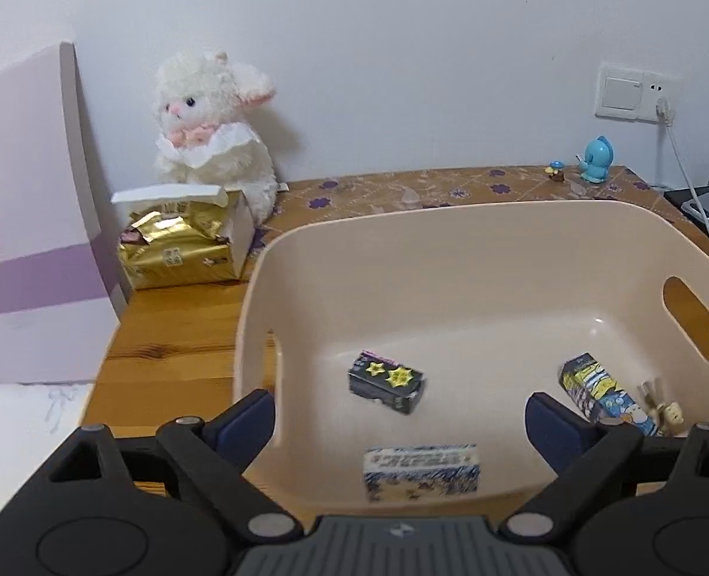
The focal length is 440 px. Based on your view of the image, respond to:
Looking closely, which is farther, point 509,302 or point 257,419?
point 509,302

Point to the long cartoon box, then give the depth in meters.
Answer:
(608, 399), 0.259 meters

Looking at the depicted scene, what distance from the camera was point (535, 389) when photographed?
304 mm

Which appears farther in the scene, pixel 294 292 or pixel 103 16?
pixel 103 16

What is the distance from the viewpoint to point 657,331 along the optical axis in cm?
28.5

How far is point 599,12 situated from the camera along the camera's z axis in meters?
0.49

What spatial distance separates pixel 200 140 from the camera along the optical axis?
475 mm

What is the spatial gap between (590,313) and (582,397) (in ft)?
0.33

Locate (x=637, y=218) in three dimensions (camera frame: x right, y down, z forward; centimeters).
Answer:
(21.7, -5.5, 28.8)

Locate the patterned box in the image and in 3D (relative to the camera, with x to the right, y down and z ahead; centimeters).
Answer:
[422, 470], at (3.4, 9.7, 21.9)

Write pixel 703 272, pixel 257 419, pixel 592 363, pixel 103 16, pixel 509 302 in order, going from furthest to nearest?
pixel 103 16
pixel 509 302
pixel 592 363
pixel 703 272
pixel 257 419

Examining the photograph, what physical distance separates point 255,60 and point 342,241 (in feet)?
1.24

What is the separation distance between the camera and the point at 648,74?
0.54 m

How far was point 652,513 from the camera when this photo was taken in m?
0.05

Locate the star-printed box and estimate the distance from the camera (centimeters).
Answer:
(386,383), 30.0 centimeters

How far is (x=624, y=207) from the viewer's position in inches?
11.45

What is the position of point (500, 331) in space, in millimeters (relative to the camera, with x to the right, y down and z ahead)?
(120, 36, 350)

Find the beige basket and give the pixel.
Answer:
(519, 225)

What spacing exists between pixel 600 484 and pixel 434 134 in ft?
1.99

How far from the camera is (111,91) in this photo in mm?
525

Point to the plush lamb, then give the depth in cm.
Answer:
(212, 131), 47.4 cm

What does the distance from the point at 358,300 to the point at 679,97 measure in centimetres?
69.6
